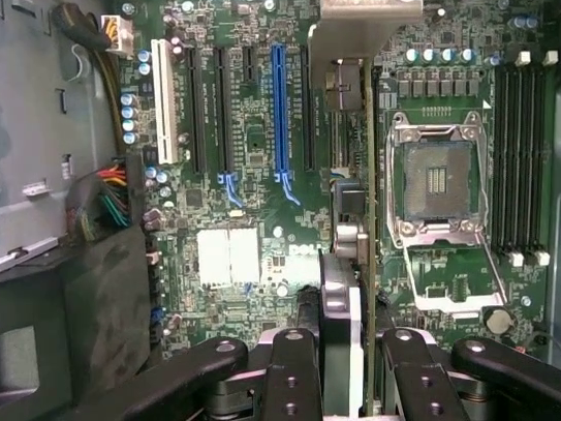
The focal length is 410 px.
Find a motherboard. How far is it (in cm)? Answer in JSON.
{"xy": [244, 147], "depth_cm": 29.9}
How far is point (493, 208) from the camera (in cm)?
30.9
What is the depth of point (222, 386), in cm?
9.1
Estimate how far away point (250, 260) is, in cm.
30.5
